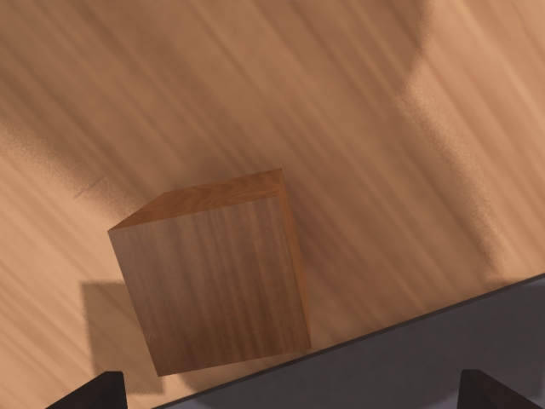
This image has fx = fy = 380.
Straight-line distance, the block @ [216, 273] to the spot at [80, 343]: 7.3 cm.
Going straight from the spot at [509, 278] to the spot at [117, 293] covers 11.7 cm.
The spot at [221, 282] and the spot at [8, 77] are 8.0 cm apart.
The estimated depth of the block @ [216, 273] from the camera is 7.7 cm.
Measured from the camera, the spot at [509, 278] is 11.0 cm away.
Measured in 3D, the distance from the spot at [139, 123] to the spot at [113, 312] is 5.8 cm.
The distance from the camera to the spot at [221, 282] comes out to 7.8 cm.
The image puts the spot at [139, 123] at a depth of 10.4 cm.
